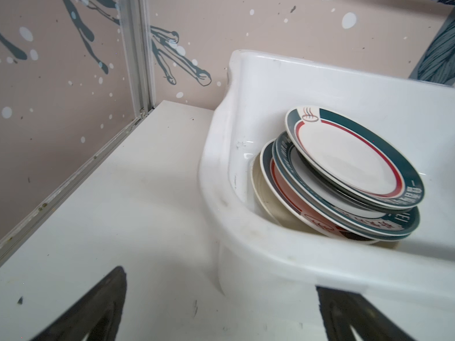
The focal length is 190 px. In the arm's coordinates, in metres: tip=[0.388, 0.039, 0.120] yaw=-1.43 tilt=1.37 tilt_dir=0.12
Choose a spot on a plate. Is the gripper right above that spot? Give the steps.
Plate: pixel (347, 153)
Spot straight below the gripper: (219, 276)
Gap right in the image ≈ 0.187 m
Gap up in the image ≈ 0.181 m
Image right, in the arm's axes = (cos(yaw), sin(yaw)) = (cos(-1.43), sin(-1.43)) = (0.140, -0.990)
Image up, in the arm's axes = (-sin(yaw), cos(yaw)) = (0.990, 0.140)
Move = gap right · image right + gap up · image up = 0.187 · (0.140, -0.990) + 0.181 · (0.990, 0.140) = (0.205, -0.160) m
Goal = tip + move = (0.388, 0.039) + (0.205, -0.160) = (0.593, -0.121) m
Distance to move = √(0.205² + (-0.160)²) = 0.260 m
Lined up (within 0.02 m)? 0.260 ≥ 0.02, so no
